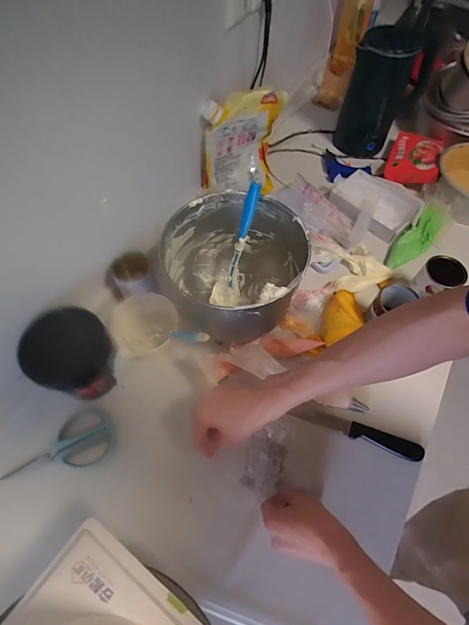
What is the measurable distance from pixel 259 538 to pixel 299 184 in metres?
0.684

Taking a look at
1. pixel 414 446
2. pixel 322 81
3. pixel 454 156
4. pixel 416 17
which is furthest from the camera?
pixel 416 17

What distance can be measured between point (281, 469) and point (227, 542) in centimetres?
13.5

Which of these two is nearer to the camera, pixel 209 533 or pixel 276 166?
pixel 209 533

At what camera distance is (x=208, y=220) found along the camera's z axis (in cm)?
60.7

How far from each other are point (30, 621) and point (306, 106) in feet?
3.994

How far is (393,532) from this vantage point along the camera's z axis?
0.577 meters

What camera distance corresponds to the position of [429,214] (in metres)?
0.784

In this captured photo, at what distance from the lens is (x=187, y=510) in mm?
533

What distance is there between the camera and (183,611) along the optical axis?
1.204 ft

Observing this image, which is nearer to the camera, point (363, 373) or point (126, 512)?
point (363, 373)

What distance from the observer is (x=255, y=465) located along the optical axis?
0.540m

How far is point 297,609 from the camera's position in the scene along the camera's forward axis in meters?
0.469

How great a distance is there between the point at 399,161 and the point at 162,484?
3.093 feet

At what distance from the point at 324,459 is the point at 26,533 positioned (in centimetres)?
48.1

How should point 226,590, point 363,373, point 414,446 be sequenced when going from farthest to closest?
point 414,446 → point 226,590 → point 363,373

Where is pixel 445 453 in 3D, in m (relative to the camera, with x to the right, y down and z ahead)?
(0.802, 0.536, 1.279)

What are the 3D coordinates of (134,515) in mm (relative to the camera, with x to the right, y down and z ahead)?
(-155, 314, 520)

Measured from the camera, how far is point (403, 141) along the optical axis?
3.055ft

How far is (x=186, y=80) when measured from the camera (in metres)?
0.835

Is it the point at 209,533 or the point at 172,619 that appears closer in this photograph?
the point at 172,619

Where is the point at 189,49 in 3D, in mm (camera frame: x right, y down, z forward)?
(-104, -611, 784)

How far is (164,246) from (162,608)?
45.6 centimetres
